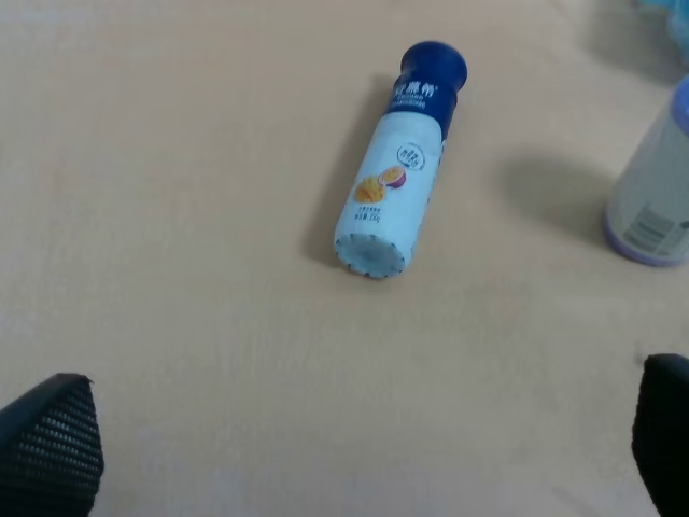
Operator: How wide is the bottle at column 381, row 220 where the fingers would close on it in mm?
Robot: approximately 46 millimeters
Operator: camera to the bottle at column 381, row 220 distance pls
Give it in mm.
Robot: approximately 384 millimeters
